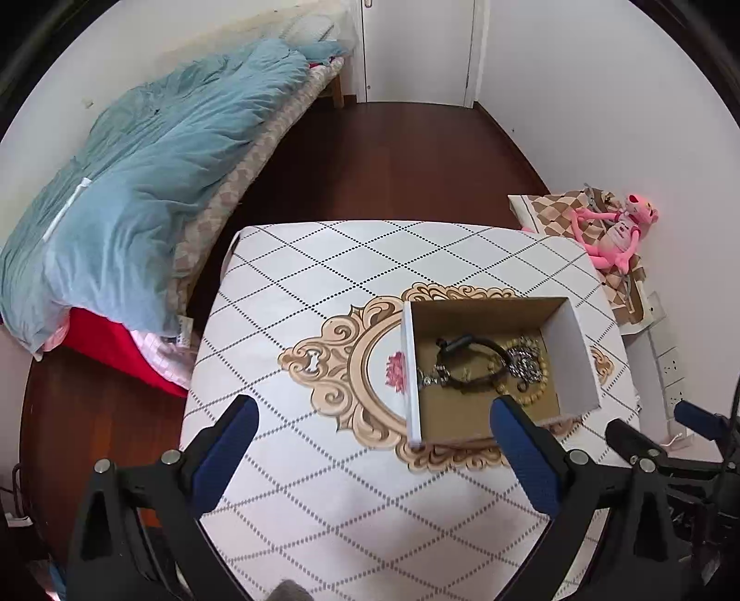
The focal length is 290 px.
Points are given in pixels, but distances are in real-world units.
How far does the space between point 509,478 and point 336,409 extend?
191 mm

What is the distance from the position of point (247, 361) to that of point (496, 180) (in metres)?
1.392

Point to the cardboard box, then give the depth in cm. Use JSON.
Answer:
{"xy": [574, 361], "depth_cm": 23.5}

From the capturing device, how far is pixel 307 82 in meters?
0.887

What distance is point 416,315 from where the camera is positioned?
26.4 centimetres

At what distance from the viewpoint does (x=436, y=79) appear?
158.6 cm

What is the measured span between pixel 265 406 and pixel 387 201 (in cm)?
102.7

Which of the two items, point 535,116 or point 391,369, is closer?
point 391,369

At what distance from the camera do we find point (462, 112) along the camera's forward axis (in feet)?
5.621

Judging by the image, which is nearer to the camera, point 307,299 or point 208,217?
point 307,299

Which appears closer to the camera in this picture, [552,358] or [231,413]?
[231,413]

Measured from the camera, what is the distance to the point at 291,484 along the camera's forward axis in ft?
0.757

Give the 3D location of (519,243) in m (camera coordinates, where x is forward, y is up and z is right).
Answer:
(0.377, 0.106, 0.220)

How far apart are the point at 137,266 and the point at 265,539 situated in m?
0.361

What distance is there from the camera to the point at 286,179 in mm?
1217

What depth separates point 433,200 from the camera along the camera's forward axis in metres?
1.113

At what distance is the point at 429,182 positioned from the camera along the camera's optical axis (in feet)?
3.868

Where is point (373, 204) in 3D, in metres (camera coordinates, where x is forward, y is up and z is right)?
(1.099, 0.449, 0.002)
